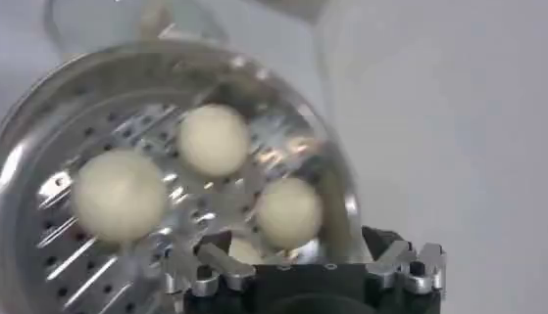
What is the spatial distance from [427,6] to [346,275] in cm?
52.1

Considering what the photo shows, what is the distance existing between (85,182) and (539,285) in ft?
1.45

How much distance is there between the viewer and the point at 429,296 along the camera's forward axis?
119mm

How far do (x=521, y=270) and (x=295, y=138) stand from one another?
289mm

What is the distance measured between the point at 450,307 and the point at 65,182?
45.9cm

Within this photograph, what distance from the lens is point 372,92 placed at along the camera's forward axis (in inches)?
23.36

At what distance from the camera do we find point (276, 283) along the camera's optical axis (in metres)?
0.12

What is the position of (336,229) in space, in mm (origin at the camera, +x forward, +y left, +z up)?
(312, -62, -71)

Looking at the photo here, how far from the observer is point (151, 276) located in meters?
0.27

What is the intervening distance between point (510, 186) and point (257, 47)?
514 mm

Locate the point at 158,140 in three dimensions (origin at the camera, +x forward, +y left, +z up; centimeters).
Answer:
(32.7, 11.7, 1.7)

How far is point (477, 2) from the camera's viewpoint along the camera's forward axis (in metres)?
0.43

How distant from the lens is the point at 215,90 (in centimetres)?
35.7

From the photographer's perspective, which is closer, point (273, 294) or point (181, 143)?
point (273, 294)

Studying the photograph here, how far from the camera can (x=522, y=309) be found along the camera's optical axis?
0.33 metres

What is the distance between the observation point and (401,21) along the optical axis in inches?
21.59

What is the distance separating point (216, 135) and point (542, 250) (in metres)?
0.36

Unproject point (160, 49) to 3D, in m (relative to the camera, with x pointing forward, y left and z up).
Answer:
(0.293, 0.103, 0.098)

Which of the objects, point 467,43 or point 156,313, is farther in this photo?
point 467,43

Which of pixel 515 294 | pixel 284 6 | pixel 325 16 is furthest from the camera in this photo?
pixel 284 6

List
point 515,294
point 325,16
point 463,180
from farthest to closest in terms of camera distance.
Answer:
point 325,16
point 463,180
point 515,294

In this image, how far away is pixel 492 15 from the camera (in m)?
0.41
